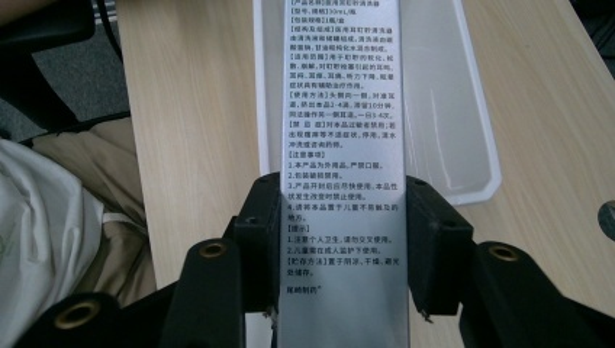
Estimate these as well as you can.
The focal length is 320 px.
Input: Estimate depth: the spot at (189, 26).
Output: about 41.6 cm
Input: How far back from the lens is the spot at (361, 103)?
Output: about 9.0 cm
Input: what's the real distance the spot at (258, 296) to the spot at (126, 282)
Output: about 42.1 cm
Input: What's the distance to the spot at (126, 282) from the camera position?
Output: about 41.2 cm
